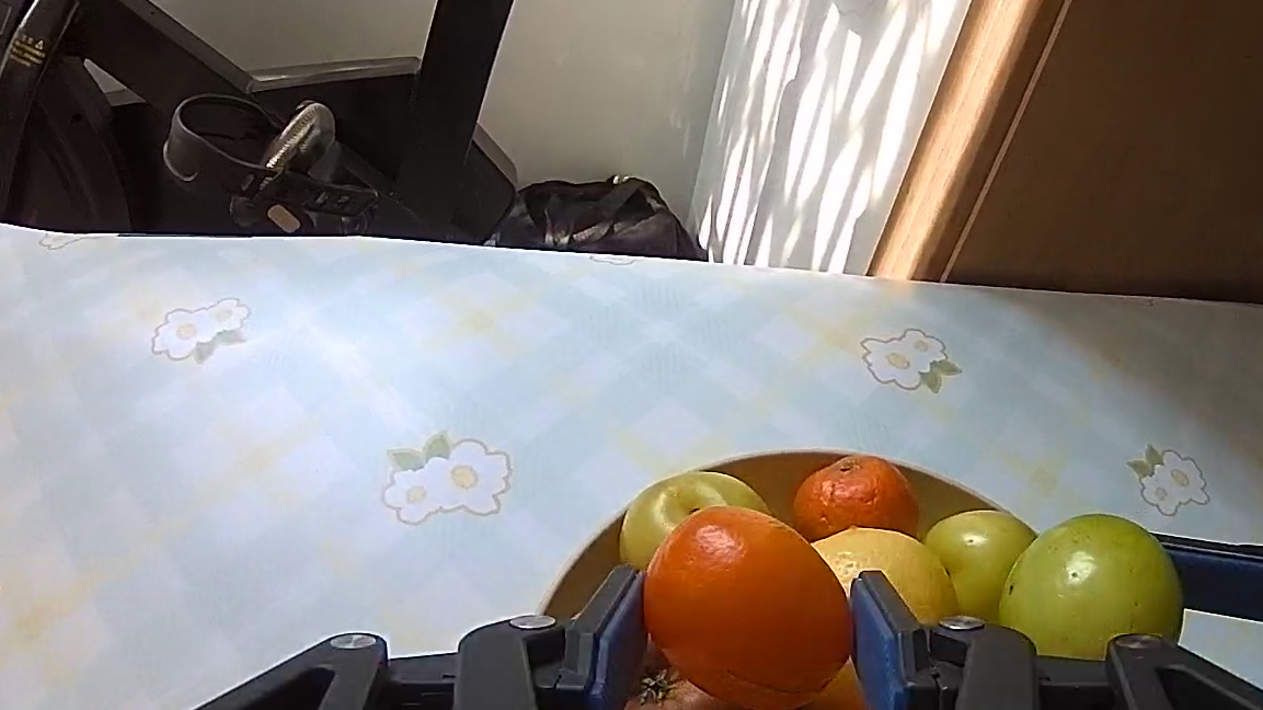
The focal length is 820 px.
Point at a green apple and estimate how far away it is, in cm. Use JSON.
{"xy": [1097, 579], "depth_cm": 16.5}
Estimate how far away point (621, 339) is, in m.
0.335
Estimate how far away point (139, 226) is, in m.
0.652
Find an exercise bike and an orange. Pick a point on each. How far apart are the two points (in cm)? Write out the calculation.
Exercise bike: pixel (104, 173), depth ≈ 57.7 cm
Orange: pixel (744, 608), depth ≈ 13.8 cm
Difference in the image plane ≈ 65.5 cm
Depth difference = 57.7 - 13.8 = 43.9 cm
Straight-line distance = √(difference in the image plane² + depth difference²) = √(65.5² + 43.9²) = 78.9 cm
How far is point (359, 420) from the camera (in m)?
0.279
